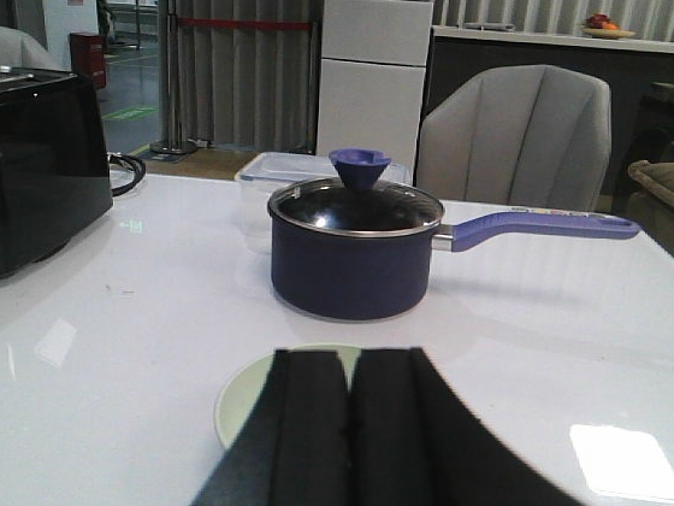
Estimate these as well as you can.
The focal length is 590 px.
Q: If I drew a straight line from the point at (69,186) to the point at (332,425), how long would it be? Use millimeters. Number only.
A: 618
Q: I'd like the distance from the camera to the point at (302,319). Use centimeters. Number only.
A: 53.8
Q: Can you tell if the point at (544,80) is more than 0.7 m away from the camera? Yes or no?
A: yes
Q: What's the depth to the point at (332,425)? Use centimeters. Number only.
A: 9.0
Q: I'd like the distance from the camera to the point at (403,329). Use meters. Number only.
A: 0.535
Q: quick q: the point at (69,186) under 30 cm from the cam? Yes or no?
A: no
